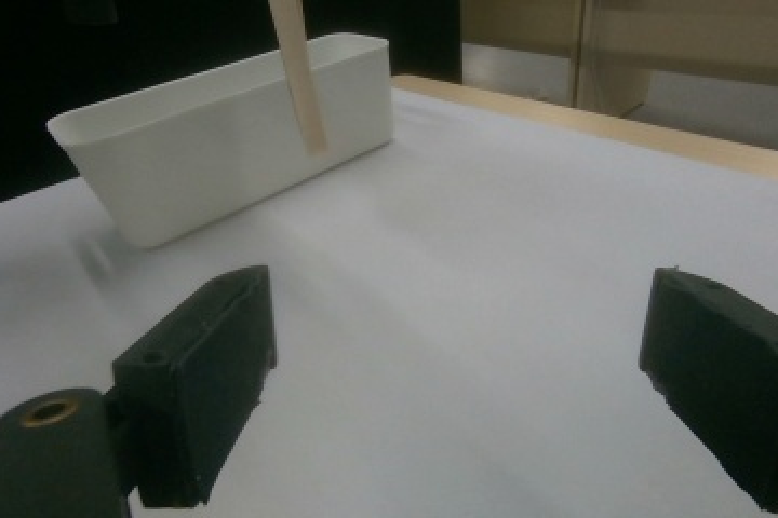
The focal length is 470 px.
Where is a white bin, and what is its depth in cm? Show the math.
Location: (217, 141)
Edges: (89, 185), (390, 95)
Apparent size = √((390 − 89)² + (185 − 95)²) = 314 px
Actual size ≈ 25.6 cm
Depth = focal length × actual size / apparent size = 470 × 25.6 / 314 = 38.3 cm
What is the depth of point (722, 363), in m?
0.076
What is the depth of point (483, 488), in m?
0.195
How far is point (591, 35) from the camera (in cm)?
168.3
